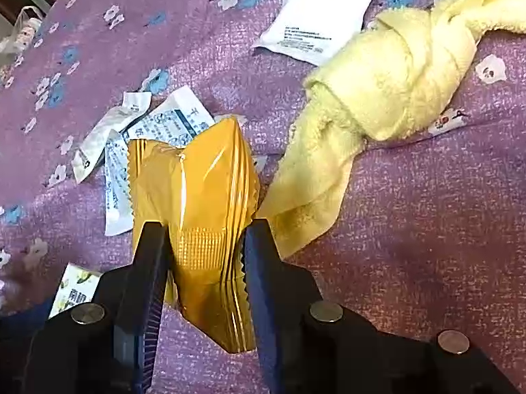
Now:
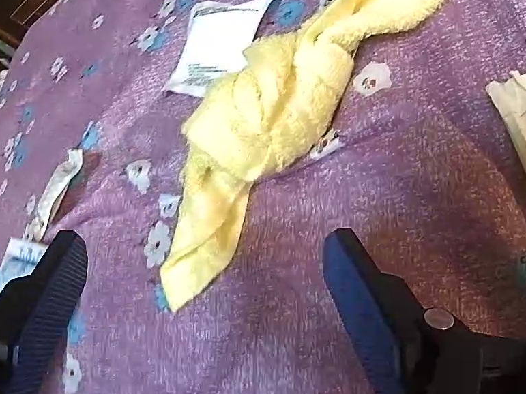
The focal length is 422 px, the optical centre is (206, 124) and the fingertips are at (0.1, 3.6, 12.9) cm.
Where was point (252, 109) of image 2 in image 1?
[399, 67]
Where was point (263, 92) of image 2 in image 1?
[411, 52]
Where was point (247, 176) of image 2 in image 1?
[376, 135]
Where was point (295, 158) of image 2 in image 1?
[420, 128]
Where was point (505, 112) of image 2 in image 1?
out of view
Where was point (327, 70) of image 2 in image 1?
[459, 51]
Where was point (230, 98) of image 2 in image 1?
[377, 52]
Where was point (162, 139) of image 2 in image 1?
[251, 95]
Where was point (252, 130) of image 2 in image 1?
[397, 87]
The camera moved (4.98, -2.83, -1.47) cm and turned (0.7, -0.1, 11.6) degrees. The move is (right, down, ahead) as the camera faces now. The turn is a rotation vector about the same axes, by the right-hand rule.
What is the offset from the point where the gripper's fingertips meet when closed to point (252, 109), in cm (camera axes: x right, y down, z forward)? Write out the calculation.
Same point in image 1: (399, 67)
Lens distortion: too large to triangulate
Estimated depth ≈ 16.2 cm
Right of the camera = (x − centre x) × depth / focal length = (252 − 206) × 16.2 / 422 = 1.8 cm
Down from the camera = (y − centre y) × depth / focal length = (109 − 124) × 16.2 / 422 = -0.6 cm
From the fingertips = (right, down, depth) − fingertips = (1.8, -0.6, 16.2) − (0.1, 3.6, 12.9) = (1.7, -4.2, 3.3) cm
Between the fingers? no
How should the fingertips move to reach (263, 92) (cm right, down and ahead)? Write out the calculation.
Same point in image 1: (411, 52)
Lens distortion: too large to triangulate
Estimated depth ≈ 16.3 cm
Right of the camera = (x − centre x) × depth / focal length = (263 − 206) × 16.3 / 422 = 2.2 cm
Down from the camera = (y − centre y) × depth / focal length = (92 − 124) × 16.3 / 422 = -1.2 cm
From the fingertips = (right, down, depth) − fingertips = (2.2, -1.2, 16.3) − (0.1, 3.6, 12.9) = (2.1, -4.8, 3.4) cm
Between the fingers? no
